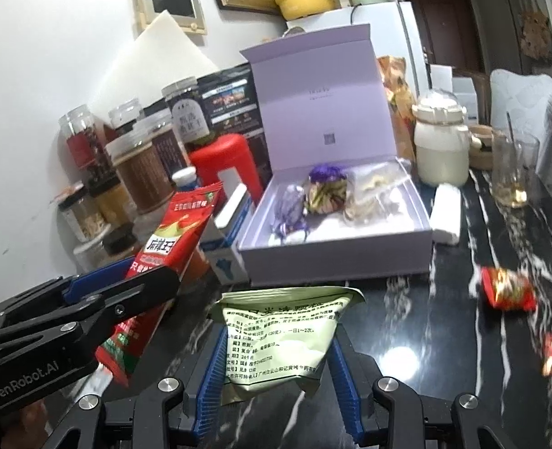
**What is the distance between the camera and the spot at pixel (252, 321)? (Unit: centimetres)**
11.3 cm

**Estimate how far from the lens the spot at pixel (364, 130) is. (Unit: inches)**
17.3 in

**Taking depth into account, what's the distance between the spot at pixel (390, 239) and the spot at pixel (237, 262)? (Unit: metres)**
0.184 m

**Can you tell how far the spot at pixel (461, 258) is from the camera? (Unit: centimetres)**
28.3 cm

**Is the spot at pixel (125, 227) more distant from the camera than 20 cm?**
yes

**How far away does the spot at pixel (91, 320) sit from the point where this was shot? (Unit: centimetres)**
8.6 cm

